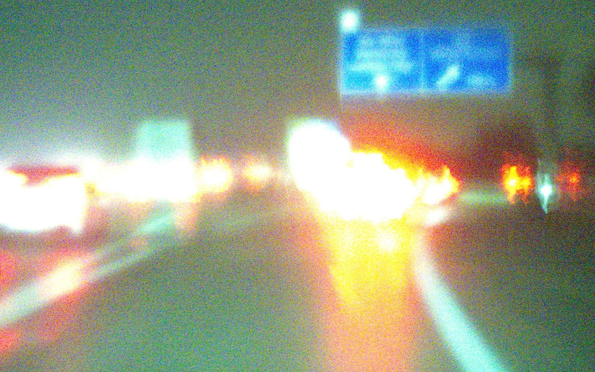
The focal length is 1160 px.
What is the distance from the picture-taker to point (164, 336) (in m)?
10.6

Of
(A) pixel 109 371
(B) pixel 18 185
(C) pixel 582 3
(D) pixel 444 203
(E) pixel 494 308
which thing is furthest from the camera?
(D) pixel 444 203

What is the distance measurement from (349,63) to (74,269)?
3883cm

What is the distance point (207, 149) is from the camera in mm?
54982

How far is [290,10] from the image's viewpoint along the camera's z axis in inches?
2163

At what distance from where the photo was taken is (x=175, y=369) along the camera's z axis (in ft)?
29.3

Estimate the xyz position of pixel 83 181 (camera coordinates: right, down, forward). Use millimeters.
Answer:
(-4001, -90, 21567)

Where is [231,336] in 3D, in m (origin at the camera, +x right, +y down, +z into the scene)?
(-0.61, 1.38, 10.70)

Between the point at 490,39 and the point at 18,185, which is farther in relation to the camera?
the point at 490,39

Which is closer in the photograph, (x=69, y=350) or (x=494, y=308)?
(x=69, y=350)

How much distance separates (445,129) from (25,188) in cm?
3588

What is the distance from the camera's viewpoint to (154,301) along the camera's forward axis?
13825 millimetres

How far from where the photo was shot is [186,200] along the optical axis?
5483 cm

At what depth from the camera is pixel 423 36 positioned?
54788 mm

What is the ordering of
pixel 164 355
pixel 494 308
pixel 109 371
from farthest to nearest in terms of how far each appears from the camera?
pixel 494 308 > pixel 164 355 > pixel 109 371

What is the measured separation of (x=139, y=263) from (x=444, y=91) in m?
37.2

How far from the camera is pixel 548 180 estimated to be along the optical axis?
1650 inches

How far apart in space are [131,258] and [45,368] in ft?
33.3

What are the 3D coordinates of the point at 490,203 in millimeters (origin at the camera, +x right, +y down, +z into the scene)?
(9181, 839, 54915)

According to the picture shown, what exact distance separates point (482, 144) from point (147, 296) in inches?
1664

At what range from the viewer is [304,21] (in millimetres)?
55095

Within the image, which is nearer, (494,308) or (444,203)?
(494,308)

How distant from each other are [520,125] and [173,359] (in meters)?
46.7
